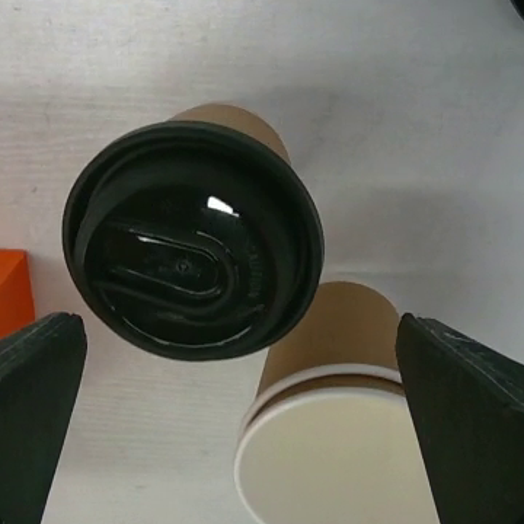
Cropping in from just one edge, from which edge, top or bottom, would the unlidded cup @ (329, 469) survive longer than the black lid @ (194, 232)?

Top.

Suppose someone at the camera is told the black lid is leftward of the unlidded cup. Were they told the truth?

Yes.

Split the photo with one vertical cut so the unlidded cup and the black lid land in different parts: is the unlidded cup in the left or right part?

Right.

